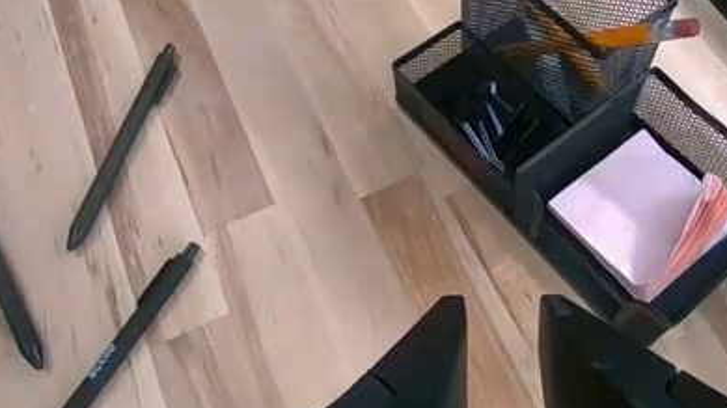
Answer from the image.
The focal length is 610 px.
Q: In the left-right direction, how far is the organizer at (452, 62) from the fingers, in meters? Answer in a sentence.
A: Relative to the jaws, the side-to-side position of the organizer at (452, 62) is 0.012 m left.
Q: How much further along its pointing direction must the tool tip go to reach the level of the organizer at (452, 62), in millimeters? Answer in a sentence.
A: Depth-wise, along the approach, the organizer at (452, 62) lies in front of the fingers by 277 mm.
